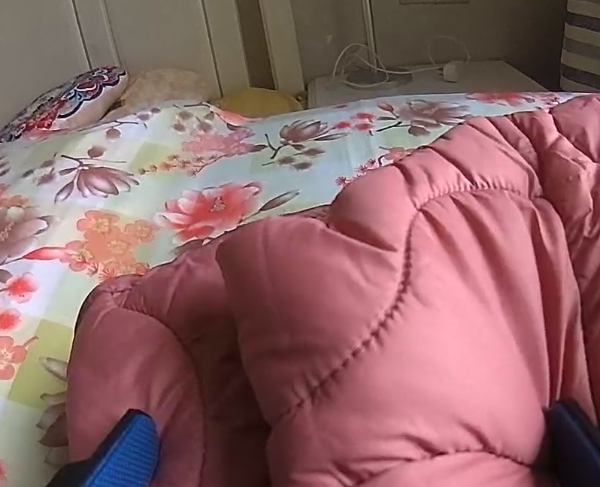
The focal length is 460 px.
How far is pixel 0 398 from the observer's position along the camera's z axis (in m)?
0.191

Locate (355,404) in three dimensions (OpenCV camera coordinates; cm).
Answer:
(1.0, 3.0, 8.1)

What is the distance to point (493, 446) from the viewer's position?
0.083m

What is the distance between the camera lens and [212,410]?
11.2 centimetres

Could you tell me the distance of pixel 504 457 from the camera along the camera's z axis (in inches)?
3.31

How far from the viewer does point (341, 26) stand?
104.3 cm

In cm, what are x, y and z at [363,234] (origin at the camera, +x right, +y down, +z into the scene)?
(1.4, -0.2, 10.1)

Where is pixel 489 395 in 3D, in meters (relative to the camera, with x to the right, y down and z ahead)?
(0.039, 0.032, 0.087)

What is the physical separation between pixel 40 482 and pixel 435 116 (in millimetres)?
427

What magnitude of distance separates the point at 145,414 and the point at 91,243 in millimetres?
223

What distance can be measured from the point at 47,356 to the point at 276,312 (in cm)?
18.9

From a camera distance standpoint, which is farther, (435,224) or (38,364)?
(38,364)

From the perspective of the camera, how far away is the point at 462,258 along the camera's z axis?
0.334 feet

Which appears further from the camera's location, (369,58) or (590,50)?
(369,58)

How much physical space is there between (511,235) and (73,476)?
11.5 cm

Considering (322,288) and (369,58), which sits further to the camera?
(369,58)

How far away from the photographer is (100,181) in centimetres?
35.4

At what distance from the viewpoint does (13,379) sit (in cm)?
20.1

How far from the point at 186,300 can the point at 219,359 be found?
0.81 inches

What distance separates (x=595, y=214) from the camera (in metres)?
0.113

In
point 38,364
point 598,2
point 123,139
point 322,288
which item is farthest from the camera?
point 598,2

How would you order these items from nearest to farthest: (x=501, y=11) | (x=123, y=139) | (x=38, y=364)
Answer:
(x=38, y=364) → (x=123, y=139) → (x=501, y=11)
